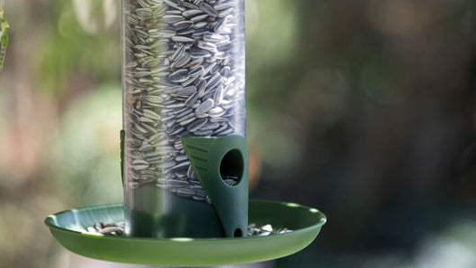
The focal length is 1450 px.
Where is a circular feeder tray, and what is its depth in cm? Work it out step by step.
Location: (186, 249)
Edge pixels: (56, 238), (317, 233)
Apparent size = sqrt((317 - 56)^2 + (238 - 233)^2) = 261 px
Real size ≈ 14.8 cm
Depth = focal length * real size / apparent size = 1450 * 14.8 / 261 = 82.2 cm
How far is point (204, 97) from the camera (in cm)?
91.2
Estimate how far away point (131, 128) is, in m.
0.933
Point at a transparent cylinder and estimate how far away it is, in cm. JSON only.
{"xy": [178, 74], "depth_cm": 90.8}
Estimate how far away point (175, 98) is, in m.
0.911
